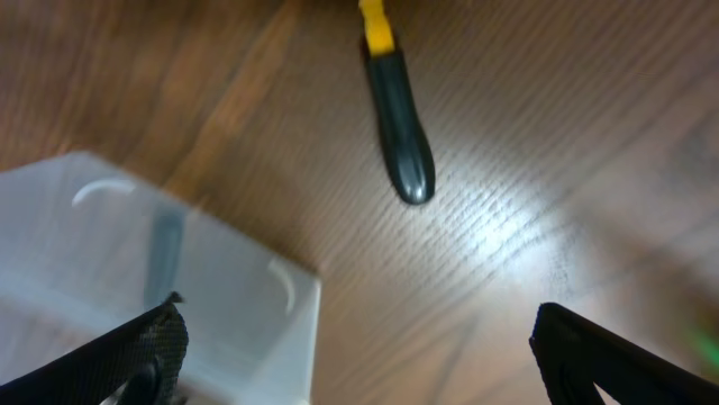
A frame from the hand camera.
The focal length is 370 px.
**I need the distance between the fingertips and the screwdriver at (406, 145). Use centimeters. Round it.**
10 centimeters.

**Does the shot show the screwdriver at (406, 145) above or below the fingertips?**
Above.

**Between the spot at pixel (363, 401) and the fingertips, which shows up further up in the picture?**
The fingertips.

